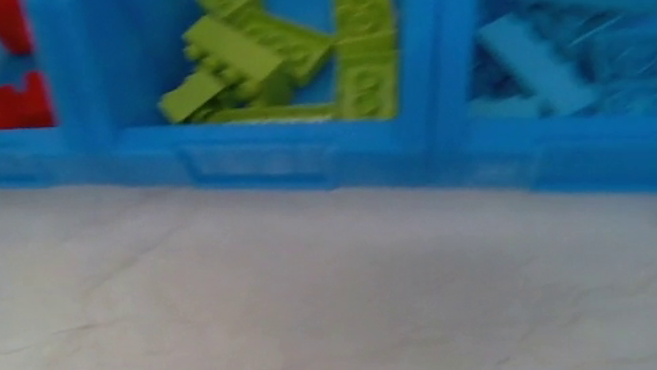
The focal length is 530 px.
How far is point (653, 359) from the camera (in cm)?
21.0
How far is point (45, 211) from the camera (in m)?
0.315
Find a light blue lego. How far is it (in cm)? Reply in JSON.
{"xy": [525, 54], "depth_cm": 24.5}
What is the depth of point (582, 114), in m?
0.230
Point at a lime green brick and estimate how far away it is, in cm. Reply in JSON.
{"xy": [363, 10], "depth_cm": 29.0}
